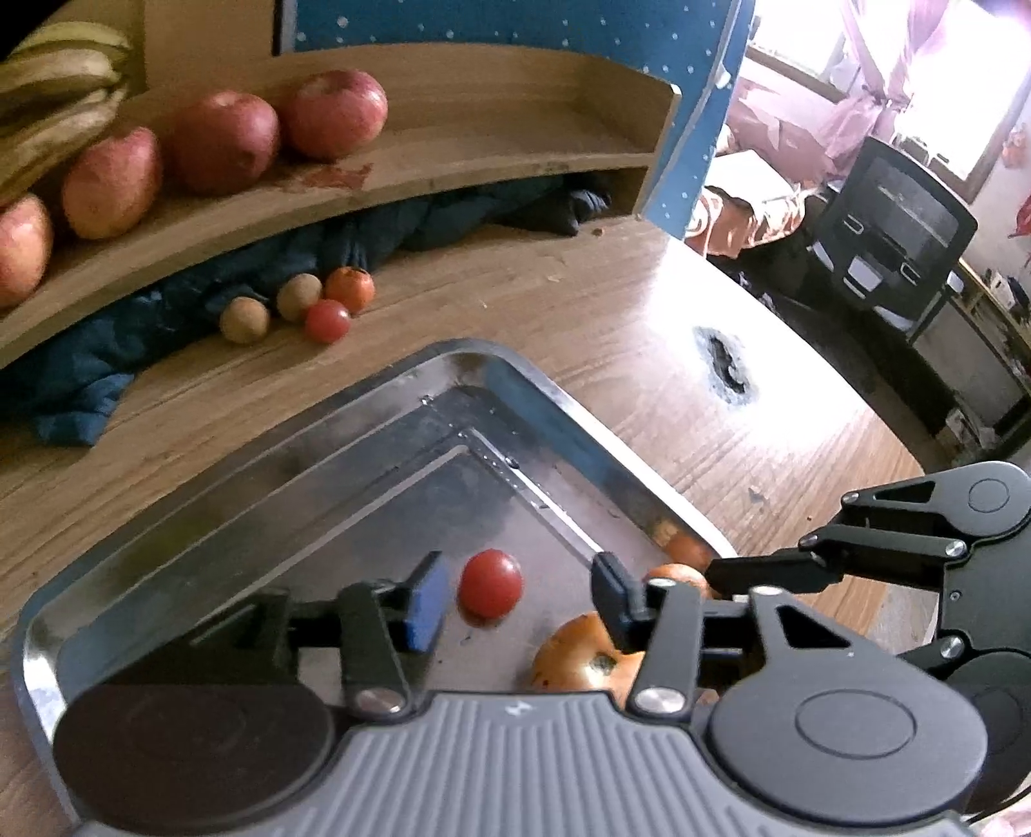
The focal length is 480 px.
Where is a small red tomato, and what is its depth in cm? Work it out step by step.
Position in the image: (491, 577)
Opposite edges: (476, 615), (506, 554)
Size in pixels = sqrt((506 - 476)**2 + (615 - 554)**2) = 68 px
True size ~ 2.6 cm
Distance = focal length * true size / size in pixels = 480 * 2.6 / 68 = 18.4 cm
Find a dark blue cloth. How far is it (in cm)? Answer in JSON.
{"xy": [130, 329], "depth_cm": 18.4}
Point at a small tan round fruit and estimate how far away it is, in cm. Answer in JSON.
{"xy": [245, 318], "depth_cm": 22.3}
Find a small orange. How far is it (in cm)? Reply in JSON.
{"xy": [348, 286], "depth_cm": 25.0}
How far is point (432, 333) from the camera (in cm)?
26.8
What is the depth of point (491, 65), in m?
0.305
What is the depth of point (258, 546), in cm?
17.5
